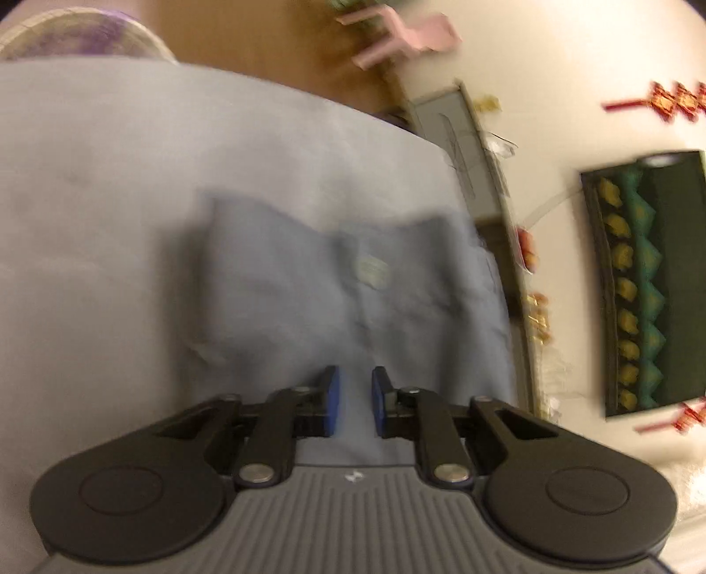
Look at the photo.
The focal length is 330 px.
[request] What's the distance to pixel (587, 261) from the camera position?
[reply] Around 141.3 centimetres.
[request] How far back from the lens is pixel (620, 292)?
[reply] It's 127.4 centimetres away.
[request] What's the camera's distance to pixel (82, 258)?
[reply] It's roughly 8.0 centimetres from the lens.
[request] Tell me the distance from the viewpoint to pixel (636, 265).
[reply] Somewhere near 119.0 centimetres.
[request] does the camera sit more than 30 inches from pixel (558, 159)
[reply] Yes
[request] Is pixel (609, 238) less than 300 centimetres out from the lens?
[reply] Yes
